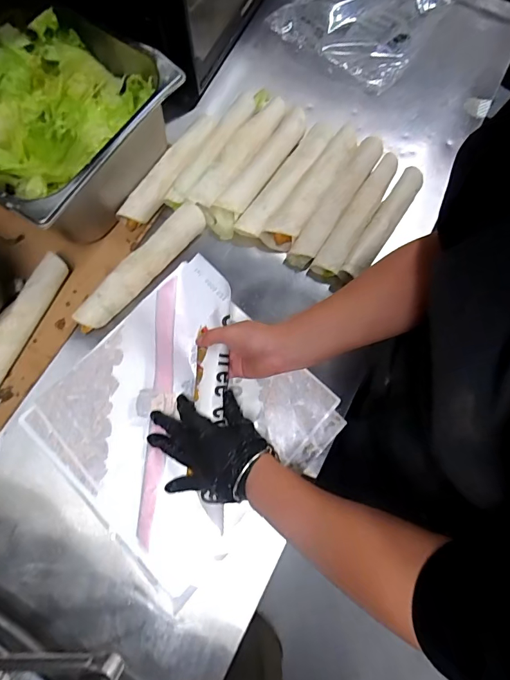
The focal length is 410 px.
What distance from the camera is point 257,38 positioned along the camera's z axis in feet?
2.17

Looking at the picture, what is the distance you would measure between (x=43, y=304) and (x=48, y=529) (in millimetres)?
276

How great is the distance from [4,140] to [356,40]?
0.58 meters

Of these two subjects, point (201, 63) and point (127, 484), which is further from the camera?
point (201, 63)

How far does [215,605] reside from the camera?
1.603 feet

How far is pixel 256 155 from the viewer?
0.60m

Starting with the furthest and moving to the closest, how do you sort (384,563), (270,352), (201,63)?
(201,63), (270,352), (384,563)

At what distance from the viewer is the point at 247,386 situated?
549 mm

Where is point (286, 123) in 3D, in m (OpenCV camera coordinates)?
(0.050, -0.338, 0.613)

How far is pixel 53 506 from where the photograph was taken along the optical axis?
1.691ft

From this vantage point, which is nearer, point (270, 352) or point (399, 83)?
point (270, 352)

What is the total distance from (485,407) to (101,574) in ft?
1.53

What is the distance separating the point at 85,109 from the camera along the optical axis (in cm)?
51.2

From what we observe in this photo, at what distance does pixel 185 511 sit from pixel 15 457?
8.71 inches

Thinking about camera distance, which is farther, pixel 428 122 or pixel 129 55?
pixel 428 122

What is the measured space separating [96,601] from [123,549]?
59mm

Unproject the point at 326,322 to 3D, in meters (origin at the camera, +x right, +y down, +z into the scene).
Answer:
(0.079, -0.021, 0.446)

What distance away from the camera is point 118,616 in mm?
492

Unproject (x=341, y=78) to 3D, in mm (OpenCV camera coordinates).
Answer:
(147, -443, 655)

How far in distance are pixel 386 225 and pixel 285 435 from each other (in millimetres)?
318

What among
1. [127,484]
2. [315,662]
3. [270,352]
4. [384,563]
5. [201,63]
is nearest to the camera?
[384,563]

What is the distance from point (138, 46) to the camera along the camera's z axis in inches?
19.34

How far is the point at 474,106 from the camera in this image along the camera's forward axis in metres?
0.64
